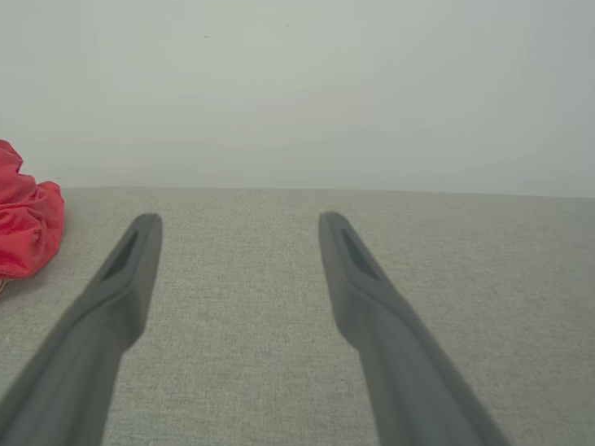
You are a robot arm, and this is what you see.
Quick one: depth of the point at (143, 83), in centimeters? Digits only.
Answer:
57.1
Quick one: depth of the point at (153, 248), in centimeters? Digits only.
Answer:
9.2
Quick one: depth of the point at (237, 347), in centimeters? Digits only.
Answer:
26.3
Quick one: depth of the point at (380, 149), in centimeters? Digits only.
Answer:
63.9
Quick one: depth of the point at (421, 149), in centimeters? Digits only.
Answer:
64.2
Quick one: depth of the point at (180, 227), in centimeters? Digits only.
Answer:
39.0
